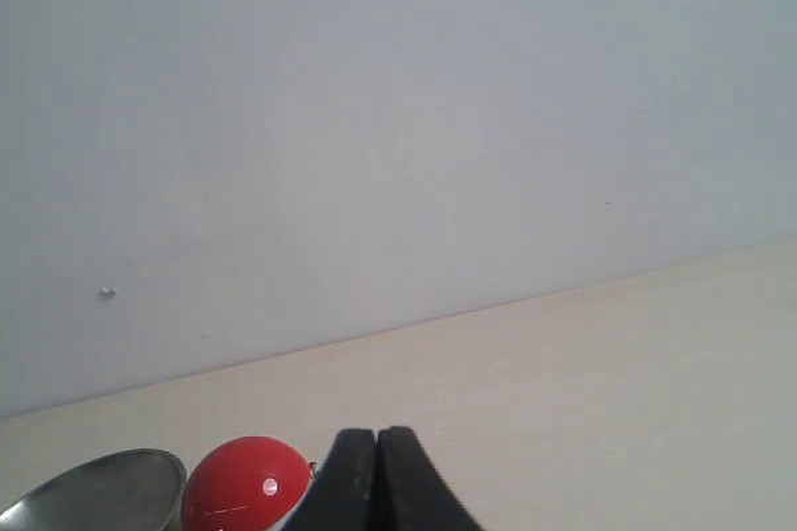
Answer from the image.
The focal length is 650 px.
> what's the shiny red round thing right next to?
it's next to a grey metal-looking dish.
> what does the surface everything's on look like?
plain, light beige
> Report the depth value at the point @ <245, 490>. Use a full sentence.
Seen from the camera, the point @ <245, 490> lies at a depth of 42.9 centimetres.
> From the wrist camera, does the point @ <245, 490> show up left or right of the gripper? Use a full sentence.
From the hand's current position, the point @ <245, 490> is to the left.
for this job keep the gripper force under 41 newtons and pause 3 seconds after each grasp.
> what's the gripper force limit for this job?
41 newtons
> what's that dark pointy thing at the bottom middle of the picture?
the gripper's fingers
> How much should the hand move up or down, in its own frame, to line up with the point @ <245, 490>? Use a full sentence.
Looking through the wrist camera, the vertical separation between the gripper's forward line and the point @ <245, 490> is 19.7 centimetres down.
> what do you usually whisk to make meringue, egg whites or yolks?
egg whites
